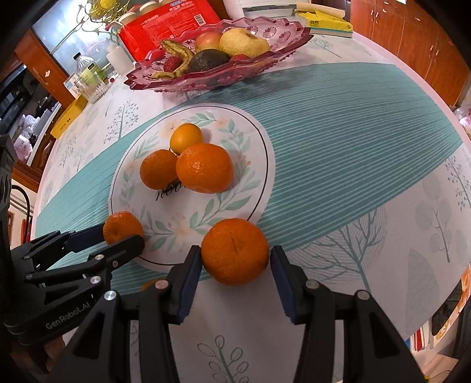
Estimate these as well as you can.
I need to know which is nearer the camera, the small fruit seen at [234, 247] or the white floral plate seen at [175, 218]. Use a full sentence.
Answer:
In the depth comparison of the small fruit seen at [234, 247] and the white floral plate seen at [175, 218], the closer one is the small fruit.
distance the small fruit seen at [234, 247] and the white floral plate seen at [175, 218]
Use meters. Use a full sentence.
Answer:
Going straight from the small fruit seen at [234, 247] to the white floral plate seen at [175, 218] covers 0.080 m.
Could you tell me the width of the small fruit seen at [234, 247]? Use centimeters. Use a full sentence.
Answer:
A grasp on the small fruit seen at [234, 247] requires a jaw opening of about 4.2 cm.
